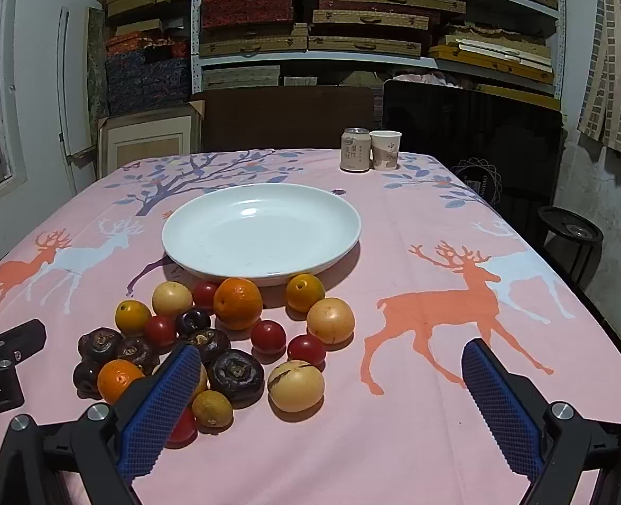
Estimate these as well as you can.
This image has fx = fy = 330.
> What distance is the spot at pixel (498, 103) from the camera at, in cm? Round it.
125
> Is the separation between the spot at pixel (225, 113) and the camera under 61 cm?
no
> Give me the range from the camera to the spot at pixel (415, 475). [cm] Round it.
17
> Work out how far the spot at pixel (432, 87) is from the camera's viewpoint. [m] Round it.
1.26
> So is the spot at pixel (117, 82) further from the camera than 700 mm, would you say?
yes
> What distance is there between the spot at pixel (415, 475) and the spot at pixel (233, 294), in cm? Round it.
20
